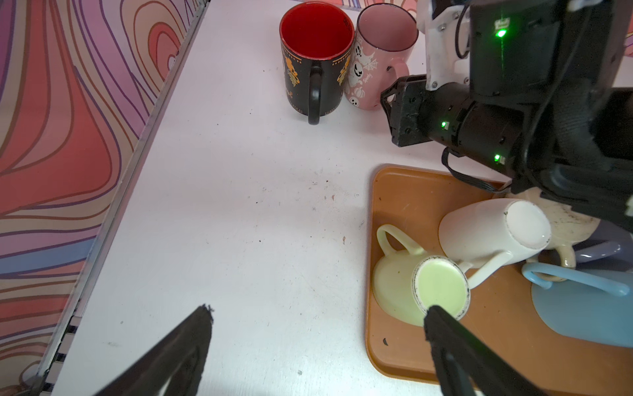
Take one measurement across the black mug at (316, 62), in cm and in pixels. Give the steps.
Physical size ≈ 9.2 cm
Edges: (283, 66), (349, 59)
Size in pixels = √((349 - 283)² + (66 - 59)²) = 66 px
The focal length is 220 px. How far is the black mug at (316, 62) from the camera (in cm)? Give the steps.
Depth = focal length × physical size / size in pixels = 220 × 9.2 / 66 = 30.7 cm
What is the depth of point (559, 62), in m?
0.128
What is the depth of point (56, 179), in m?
0.283
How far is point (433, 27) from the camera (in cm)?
20.5
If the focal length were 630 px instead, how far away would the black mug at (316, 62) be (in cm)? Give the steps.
Depth = focal length × physical size / size in pixels = 630 × 9.2 / 66 = 87.8 cm
